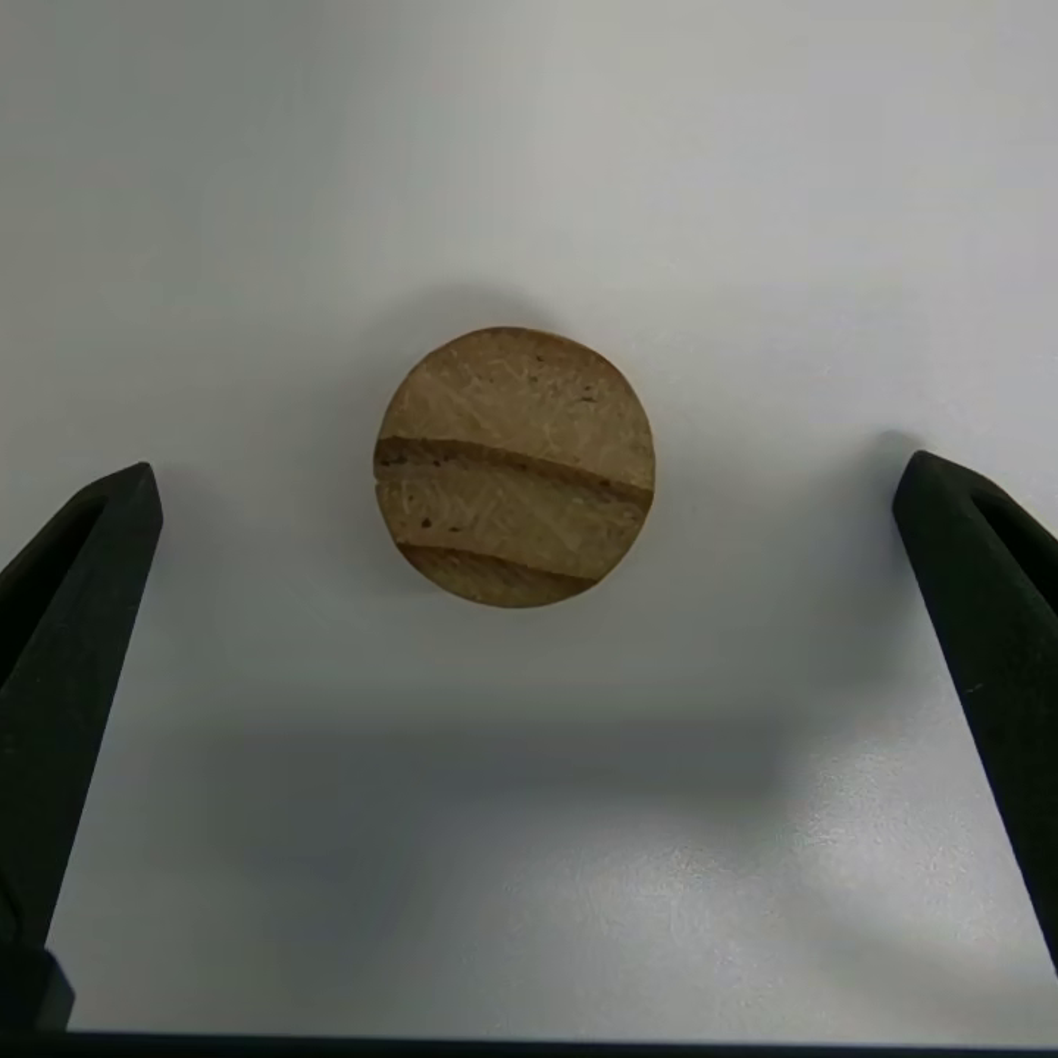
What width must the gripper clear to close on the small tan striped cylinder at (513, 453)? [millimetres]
It measures about 32mm.
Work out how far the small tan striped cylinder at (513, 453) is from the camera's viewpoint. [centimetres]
About 10.8cm from the camera.
